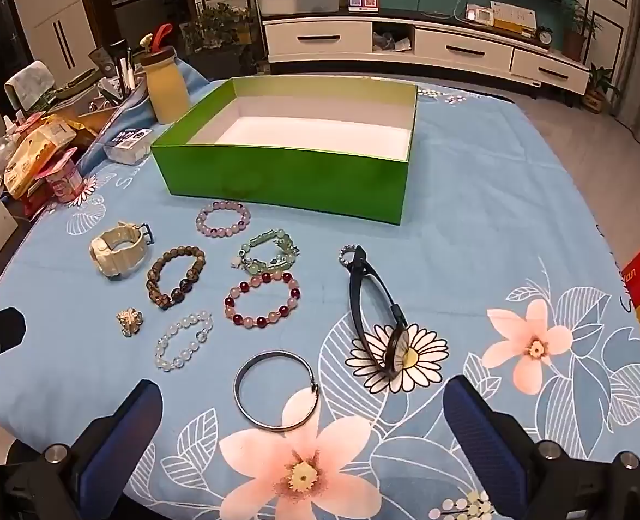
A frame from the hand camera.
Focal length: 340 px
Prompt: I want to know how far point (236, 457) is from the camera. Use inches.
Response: 7.6 inches from the camera.

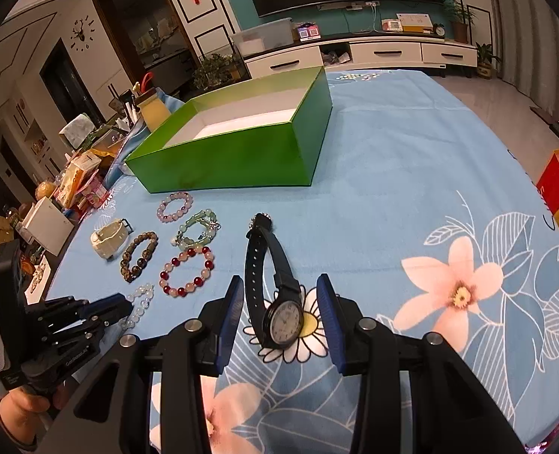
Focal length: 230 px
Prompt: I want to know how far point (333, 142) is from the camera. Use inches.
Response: 10.6 inches from the camera.

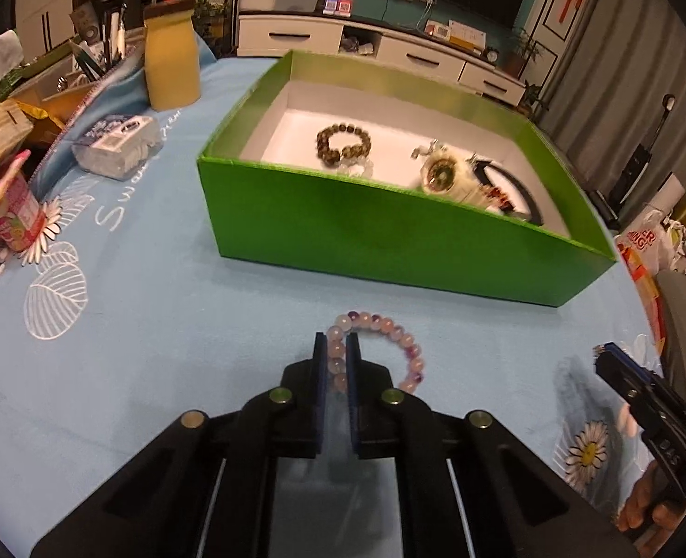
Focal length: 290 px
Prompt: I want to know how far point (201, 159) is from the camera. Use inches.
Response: 4.0 inches from the camera.

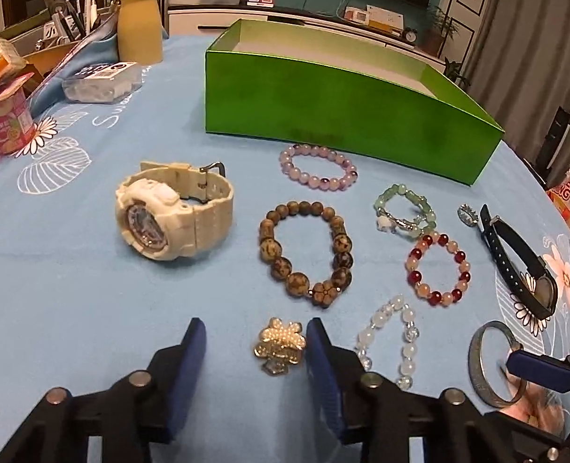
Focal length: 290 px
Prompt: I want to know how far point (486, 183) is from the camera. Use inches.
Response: 11.1 inches from the camera.

